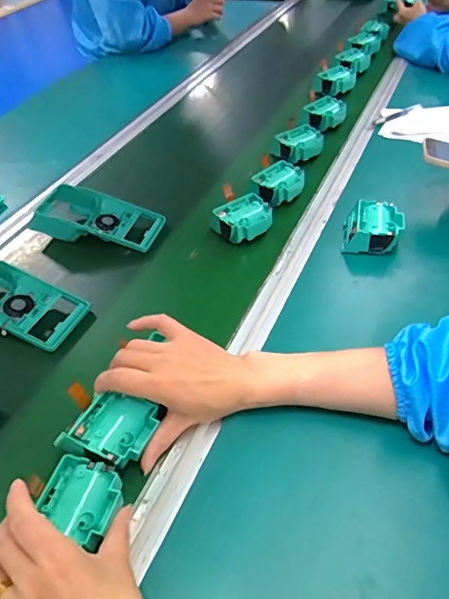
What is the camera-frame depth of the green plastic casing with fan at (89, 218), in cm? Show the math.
Opposite edges: (40, 204), (157, 237)
Actual size across the view ≈ 18.8 cm
Apparent size = √((157 − 40)² + (237 − 204)²) = 122 px
Focal length ≈ 480 px
Depth = focal length × actual size ÷ apparent size = 480 × 18.8 ÷ 122 = 74.0 cm
